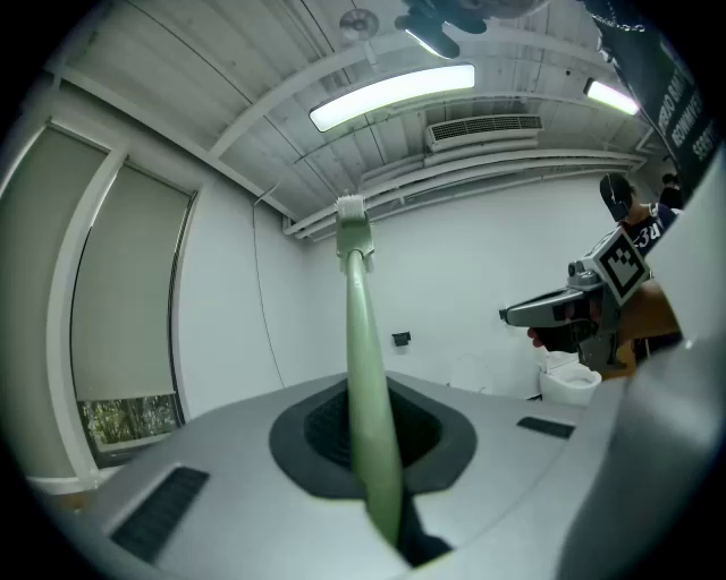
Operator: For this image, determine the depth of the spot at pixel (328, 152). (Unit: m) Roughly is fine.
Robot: That's 1.39 meters.
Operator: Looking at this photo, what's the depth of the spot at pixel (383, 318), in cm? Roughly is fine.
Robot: The spot at pixel (383, 318) sits about 184 centimeters away.
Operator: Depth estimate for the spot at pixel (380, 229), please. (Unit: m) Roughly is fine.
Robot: 2.02 meters or so.
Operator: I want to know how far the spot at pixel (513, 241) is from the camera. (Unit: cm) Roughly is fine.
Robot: That's 146 centimeters.
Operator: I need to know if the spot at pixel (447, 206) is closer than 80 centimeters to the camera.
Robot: no
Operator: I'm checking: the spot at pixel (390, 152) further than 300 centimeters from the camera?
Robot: no
